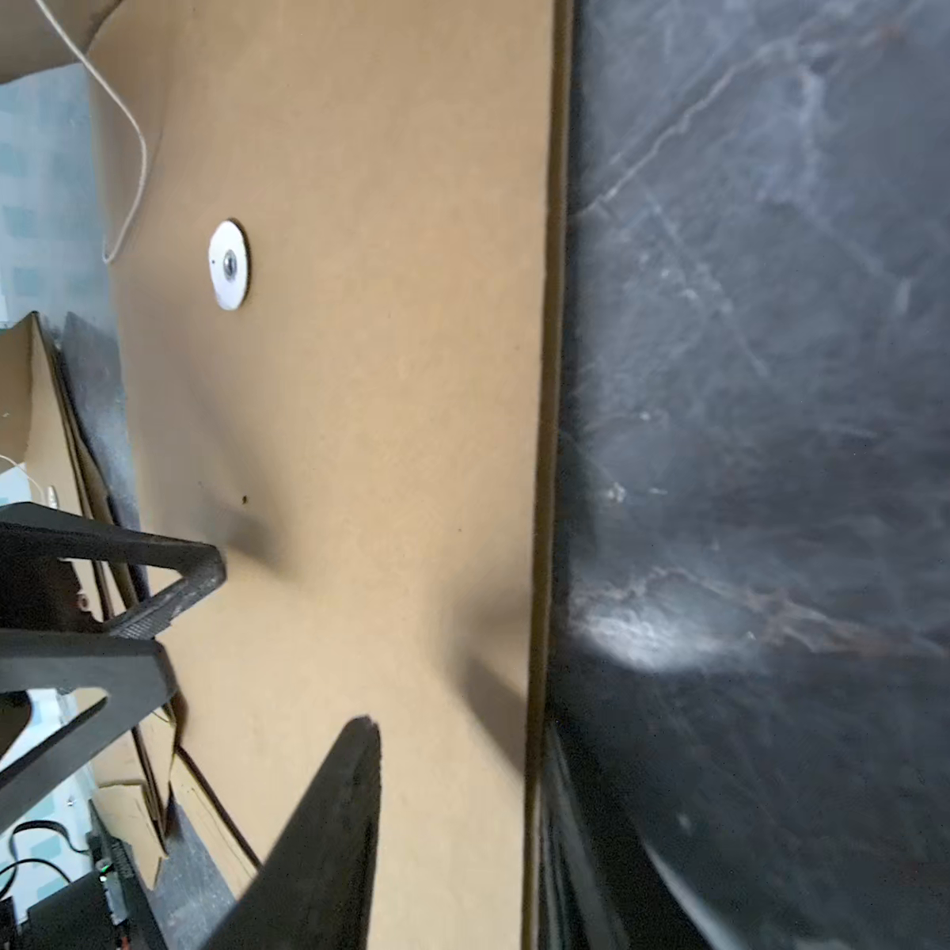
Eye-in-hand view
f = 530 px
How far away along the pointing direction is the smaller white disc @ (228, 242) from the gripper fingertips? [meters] Roughly 0.103 m ahead of the tips.
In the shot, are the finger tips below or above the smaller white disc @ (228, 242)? In the shot, the finger tips are below the smaller white disc @ (228, 242).
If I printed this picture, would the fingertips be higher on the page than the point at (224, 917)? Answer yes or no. Yes.
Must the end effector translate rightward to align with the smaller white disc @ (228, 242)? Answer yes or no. no
